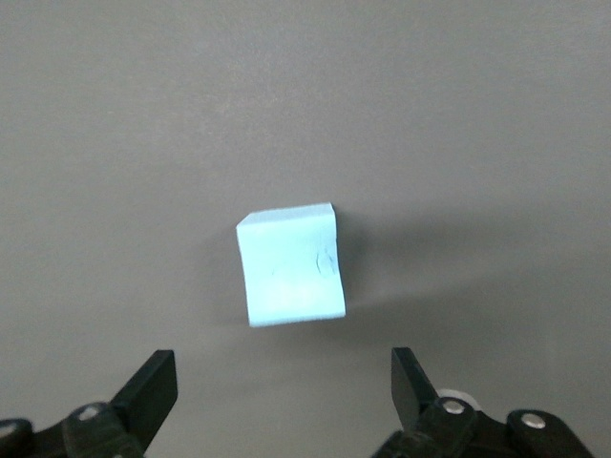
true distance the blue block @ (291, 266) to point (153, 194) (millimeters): 132
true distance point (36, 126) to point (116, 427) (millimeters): 252
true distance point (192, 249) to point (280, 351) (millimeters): 103
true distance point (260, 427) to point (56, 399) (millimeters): 166
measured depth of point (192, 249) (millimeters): 274
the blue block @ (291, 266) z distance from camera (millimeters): 201
